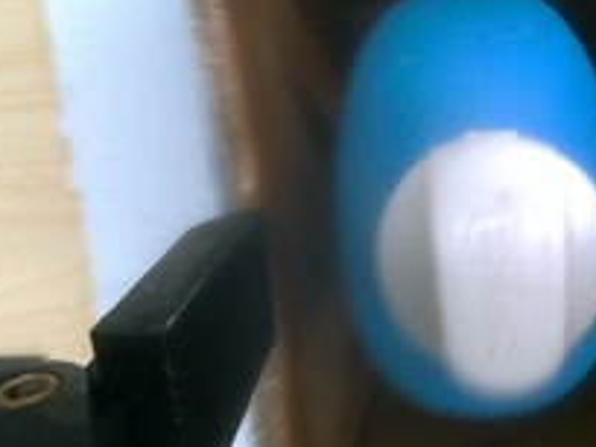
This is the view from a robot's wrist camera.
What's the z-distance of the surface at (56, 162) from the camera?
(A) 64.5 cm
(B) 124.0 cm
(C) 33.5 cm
C
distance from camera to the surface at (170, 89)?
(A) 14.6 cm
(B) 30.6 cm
B
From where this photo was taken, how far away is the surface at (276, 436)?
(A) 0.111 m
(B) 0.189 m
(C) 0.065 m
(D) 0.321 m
A
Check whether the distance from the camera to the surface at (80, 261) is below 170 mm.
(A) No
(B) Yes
A
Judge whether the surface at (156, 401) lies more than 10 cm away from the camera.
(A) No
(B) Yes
A
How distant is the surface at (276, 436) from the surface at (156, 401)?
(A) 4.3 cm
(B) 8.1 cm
A
